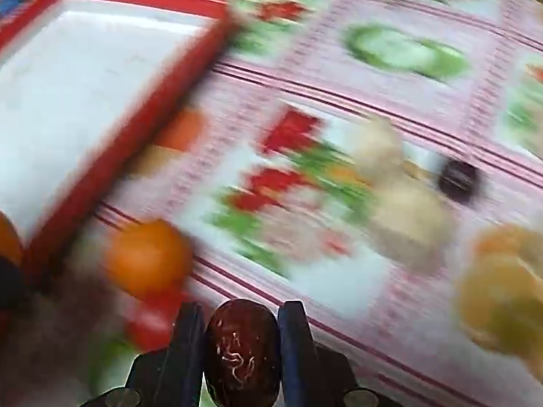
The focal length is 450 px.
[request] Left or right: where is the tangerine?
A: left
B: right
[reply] A: left
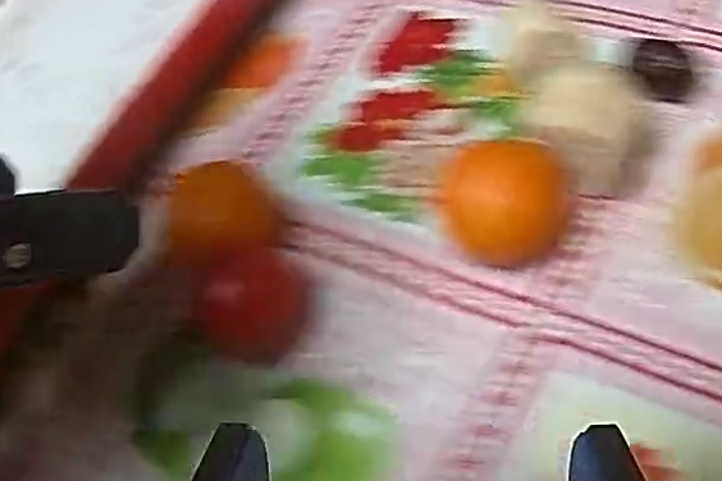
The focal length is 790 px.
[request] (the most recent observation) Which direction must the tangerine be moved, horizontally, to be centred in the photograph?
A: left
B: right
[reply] A: left
